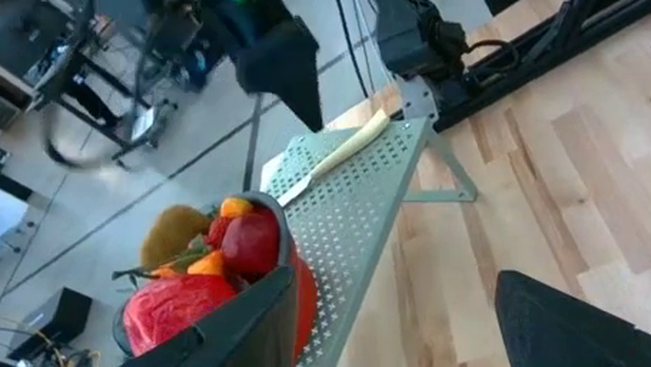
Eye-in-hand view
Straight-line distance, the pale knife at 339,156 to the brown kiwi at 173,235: 19.4 cm.
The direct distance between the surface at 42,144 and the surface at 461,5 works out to 518.3 cm.
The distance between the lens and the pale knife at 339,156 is 51.6 cm.
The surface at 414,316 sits 50.1 cm from the camera.
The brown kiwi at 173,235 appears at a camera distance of 42.0 cm.
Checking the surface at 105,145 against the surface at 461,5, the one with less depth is the surface at 461,5.
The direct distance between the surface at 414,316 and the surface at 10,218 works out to 591.1 cm.
